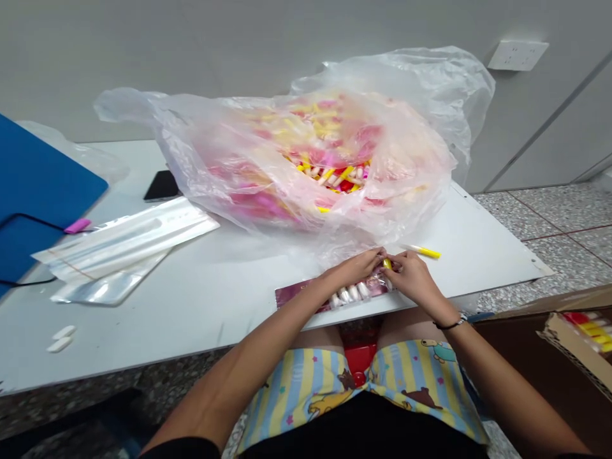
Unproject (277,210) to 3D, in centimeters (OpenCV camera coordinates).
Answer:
(-5.1, -4.9, 40.8)

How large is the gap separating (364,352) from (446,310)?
0.306 meters

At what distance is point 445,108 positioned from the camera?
0.425 m

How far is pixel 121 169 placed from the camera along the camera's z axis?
2.407 feet

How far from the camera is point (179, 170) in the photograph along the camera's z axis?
0.345 meters

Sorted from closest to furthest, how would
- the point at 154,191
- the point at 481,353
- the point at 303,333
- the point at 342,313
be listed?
1. the point at 481,353
2. the point at 342,313
3. the point at 303,333
4. the point at 154,191

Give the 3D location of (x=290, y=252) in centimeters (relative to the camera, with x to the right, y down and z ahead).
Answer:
(-2.8, 6.2, 42.5)

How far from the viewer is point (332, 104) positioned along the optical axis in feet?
1.797

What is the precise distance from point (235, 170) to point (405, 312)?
48.4 cm

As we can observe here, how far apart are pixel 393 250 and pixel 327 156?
0.325 meters

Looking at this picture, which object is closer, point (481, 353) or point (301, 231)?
point (481, 353)

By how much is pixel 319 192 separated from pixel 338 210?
0.108 meters

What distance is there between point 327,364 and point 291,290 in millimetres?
189

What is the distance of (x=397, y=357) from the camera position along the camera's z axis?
34.1 cm

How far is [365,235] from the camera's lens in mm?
327

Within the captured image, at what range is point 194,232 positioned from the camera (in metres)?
0.494

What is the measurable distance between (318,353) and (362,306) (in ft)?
0.503

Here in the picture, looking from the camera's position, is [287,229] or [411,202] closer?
[411,202]

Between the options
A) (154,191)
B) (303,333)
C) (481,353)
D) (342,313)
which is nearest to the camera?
(481,353)

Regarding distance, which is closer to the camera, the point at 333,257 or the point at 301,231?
the point at 333,257

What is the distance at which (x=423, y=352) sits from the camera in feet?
1.070

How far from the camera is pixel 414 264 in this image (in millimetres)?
283

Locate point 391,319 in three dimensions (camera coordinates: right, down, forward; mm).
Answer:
(184, 261, 406)
